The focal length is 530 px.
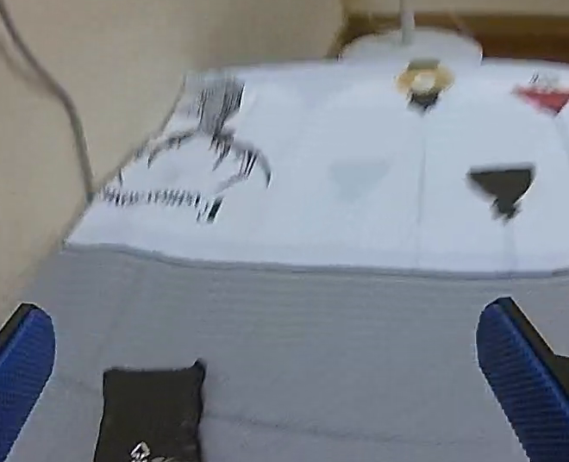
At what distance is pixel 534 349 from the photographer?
0.290 feet

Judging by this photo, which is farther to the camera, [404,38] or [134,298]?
[404,38]

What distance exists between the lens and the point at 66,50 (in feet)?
1.359

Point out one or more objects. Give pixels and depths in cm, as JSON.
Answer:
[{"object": "white printed mat", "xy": [393, 184], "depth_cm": 42.3}, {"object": "black flat packet", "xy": [149, 427], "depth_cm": 27.7}]

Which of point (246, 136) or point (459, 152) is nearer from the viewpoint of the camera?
point (459, 152)

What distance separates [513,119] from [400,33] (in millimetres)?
1065

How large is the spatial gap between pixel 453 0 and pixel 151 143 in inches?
48.81

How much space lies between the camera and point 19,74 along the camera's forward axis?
0.365 metres

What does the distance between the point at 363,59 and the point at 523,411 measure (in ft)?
4.466

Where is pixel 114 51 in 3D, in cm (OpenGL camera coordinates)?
(-16.8, 17.5, -48.1)

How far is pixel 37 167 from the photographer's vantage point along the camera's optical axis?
0.399m

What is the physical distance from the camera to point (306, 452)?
25.8cm

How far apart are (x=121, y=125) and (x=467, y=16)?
1292 mm

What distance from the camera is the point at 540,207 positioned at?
1.197 ft

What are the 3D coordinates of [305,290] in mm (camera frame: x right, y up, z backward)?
(14, -40, -350)

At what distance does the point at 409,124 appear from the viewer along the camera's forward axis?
1.597ft

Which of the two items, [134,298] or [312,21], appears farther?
[312,21]

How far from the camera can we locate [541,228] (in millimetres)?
348
